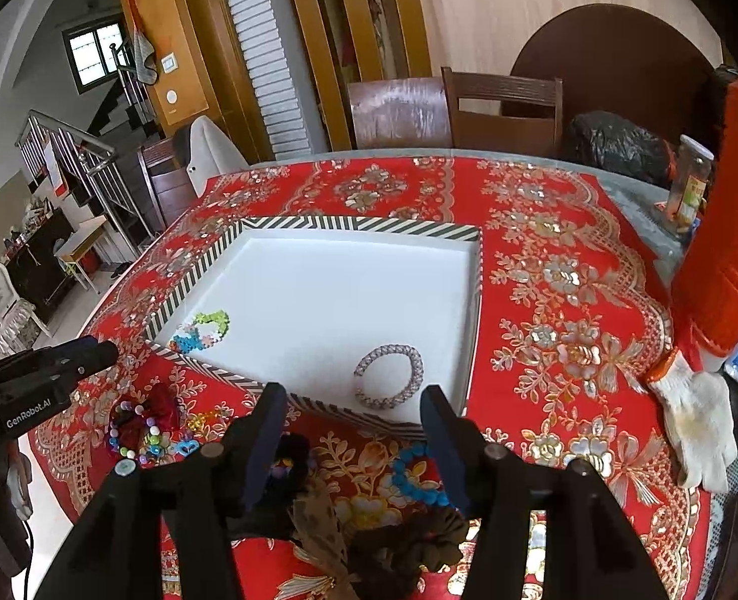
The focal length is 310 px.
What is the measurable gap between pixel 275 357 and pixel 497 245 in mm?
284

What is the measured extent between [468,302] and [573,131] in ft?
2.439

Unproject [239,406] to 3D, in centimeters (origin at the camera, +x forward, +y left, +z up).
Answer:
(24.5, 11.5, -9.4)

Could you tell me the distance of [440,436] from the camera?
0.090 m

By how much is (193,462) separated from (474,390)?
214 millimetres

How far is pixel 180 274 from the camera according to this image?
415mm

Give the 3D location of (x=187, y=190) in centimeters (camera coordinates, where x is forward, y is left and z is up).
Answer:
(100.2, 70.5, 44.1)

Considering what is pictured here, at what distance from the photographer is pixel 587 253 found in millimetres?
320

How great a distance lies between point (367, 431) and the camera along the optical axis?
8.62 inches

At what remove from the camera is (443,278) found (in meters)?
0.318

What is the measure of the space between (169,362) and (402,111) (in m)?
1.003

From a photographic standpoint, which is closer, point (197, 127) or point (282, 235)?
point (282, 235)

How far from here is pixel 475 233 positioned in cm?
32.1

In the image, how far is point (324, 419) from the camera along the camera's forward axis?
0.752 ft

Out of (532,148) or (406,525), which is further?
(532,148)

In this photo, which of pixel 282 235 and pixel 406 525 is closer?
pixel 406 525

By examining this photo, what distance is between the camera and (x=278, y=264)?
0.377m
